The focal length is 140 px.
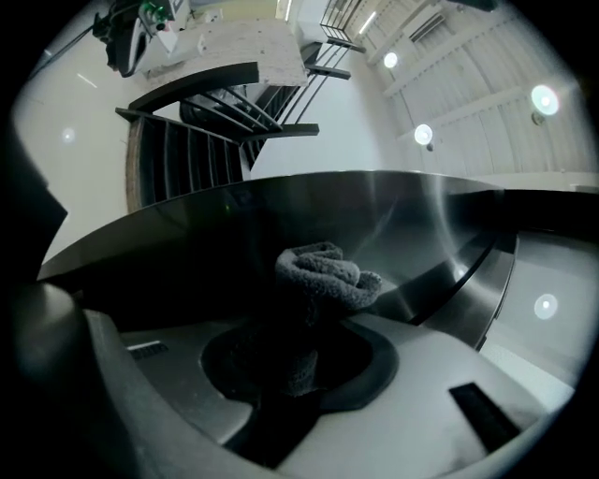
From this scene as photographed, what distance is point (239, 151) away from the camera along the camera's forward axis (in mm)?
1855

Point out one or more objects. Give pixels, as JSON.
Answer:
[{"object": "grey cloth", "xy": [322, 274]}]

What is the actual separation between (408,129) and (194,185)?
5.659 m

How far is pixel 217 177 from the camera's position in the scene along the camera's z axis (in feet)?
5.427

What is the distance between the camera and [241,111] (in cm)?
128.2

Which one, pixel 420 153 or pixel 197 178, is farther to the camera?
pixel 420 153

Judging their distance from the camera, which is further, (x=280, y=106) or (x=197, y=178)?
(x=280, y=106)

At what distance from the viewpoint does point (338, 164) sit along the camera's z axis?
3171mm

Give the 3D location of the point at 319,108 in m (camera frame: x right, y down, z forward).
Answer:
(0.469, -3.088, 2.794)

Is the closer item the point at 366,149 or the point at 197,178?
the point at 197,178

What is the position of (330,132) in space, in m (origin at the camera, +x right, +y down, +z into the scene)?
(0.742, -2.491, 2.988)

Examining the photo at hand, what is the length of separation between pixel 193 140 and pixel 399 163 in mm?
4880

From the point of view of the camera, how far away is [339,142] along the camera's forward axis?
10.096 ft

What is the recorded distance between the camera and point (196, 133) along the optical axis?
4.070 feet

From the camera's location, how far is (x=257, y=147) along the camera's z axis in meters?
2.819

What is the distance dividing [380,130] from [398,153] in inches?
34.81

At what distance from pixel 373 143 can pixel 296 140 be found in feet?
7.131

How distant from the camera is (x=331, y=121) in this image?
2.923 m
